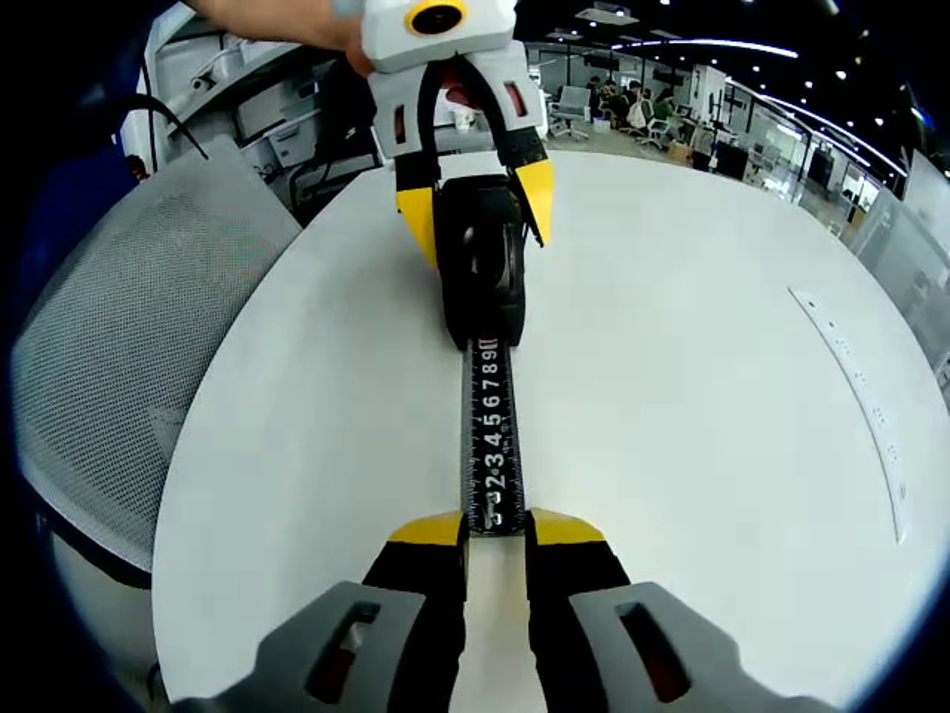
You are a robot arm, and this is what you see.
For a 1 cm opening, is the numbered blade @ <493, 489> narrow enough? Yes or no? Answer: No.
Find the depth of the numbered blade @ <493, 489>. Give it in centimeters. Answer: 11.5 cm.
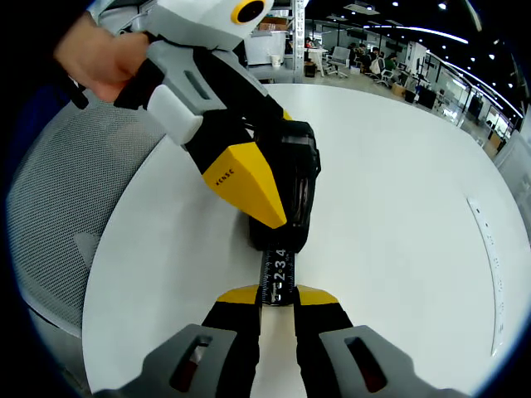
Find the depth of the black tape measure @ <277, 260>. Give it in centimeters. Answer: 11.8 cm.
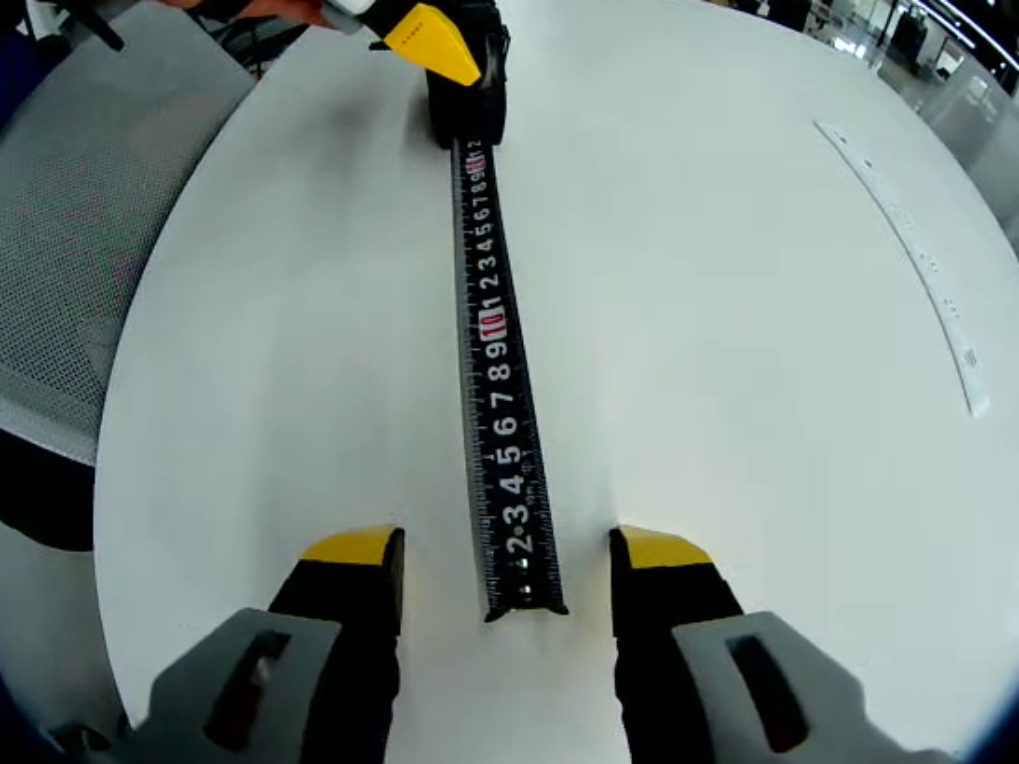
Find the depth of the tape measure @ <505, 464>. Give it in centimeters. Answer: 12.4 cm.
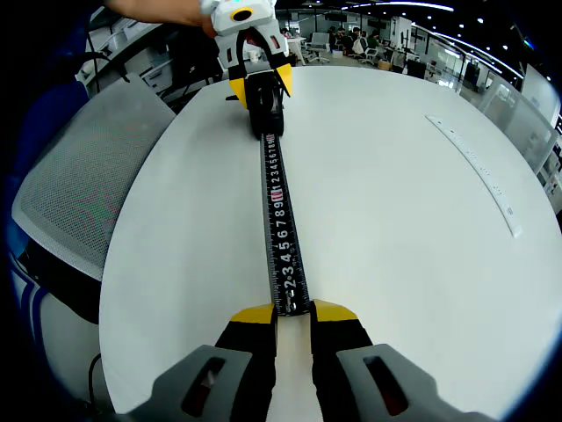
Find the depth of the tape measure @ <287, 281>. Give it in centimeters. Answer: 11.8 cm.
